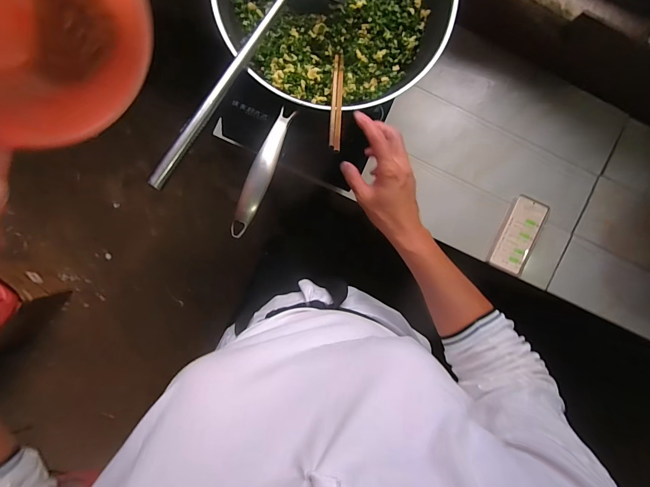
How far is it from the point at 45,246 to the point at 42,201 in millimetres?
169

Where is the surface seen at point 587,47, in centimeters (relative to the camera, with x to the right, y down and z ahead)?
(49.7, -37.2, 64.2)

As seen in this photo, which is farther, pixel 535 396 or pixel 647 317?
pixel 647 317

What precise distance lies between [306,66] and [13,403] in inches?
64.41

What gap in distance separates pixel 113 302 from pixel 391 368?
1450 millimetres

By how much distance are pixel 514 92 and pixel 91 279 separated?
1536 mm

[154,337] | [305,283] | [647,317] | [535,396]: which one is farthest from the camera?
[154,337]

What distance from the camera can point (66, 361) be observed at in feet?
4.42

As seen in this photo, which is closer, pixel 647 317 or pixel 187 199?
pixel 647 317

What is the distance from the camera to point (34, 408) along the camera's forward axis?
1294 millimetres

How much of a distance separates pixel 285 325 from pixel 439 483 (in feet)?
0.69

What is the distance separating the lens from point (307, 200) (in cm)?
122.3

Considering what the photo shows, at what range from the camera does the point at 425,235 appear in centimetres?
44.7

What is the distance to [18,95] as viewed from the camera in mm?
310

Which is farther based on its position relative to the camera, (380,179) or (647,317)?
(647,317)

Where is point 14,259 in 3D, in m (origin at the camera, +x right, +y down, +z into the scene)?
(-1.135, 0.058, 1.239)

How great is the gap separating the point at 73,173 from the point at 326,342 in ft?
4.51

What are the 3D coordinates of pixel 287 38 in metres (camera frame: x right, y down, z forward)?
(-0.060, -0.325, 0.535)

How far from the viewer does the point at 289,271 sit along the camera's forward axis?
125.1 centimetres

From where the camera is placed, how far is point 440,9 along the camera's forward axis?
502 millimetres

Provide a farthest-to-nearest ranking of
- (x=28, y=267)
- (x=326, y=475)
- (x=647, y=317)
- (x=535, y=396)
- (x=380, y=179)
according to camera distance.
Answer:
(x=28, y=267) → (x=647, y=317) → (x=380, y=179) → (x=535, y=396) → (x=326, y=475)

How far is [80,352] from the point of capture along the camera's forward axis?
1361 millimetres

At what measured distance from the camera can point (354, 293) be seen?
0.52 meters
